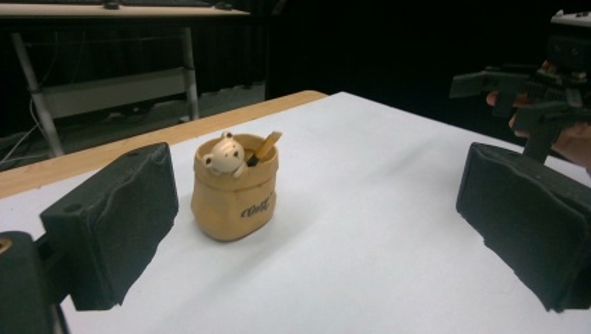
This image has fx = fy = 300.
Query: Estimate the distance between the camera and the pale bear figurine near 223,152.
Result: about 236 millimetres
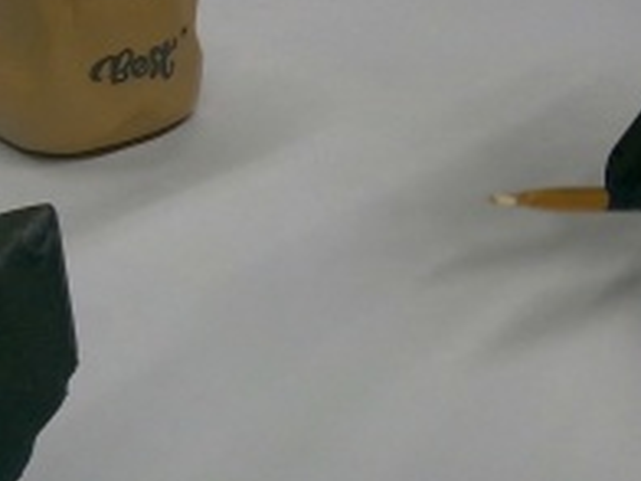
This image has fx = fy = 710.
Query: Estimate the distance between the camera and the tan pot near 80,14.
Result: about 221 millimetres
